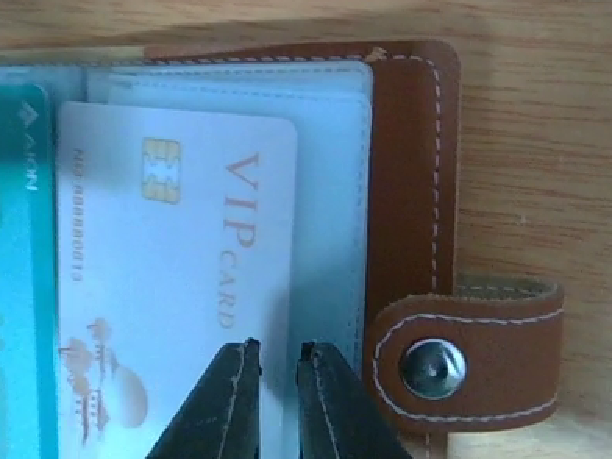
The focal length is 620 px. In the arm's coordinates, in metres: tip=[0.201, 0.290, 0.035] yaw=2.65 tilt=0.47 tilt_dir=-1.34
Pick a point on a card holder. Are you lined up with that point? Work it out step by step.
Card holder: at (461, 350)
Spot straight below the gripper: (291, 359)
Gap right in the image: about 0.026 m
Gap up in the image: about 0.006 m
Image right, in the arm's axes = (cos(yaw), sin(yaw)) = (cos(2.65), sin(2.65)) = (-0.882, 0.472)
Image up, in the arm's axes = (-sin(yaw), cos(yaw)) = (-0.472, -0.882)
Move = gap right * image right + gap up * image up = 0.026 * (-0.882, 0.472) + 0.006 * (-0.472, -0.882) = (-0.026, 0.007) m
Goal = tip + move = (0.201, 0.290) + (-0.026, 0.007) = (0.175, 0.297) m
Length of the move = sqrt((-0.026)^2 + 0.007^2) = 0.027 m
Lined up (within 0.02 m)? 0.027 >= 0.02, so no
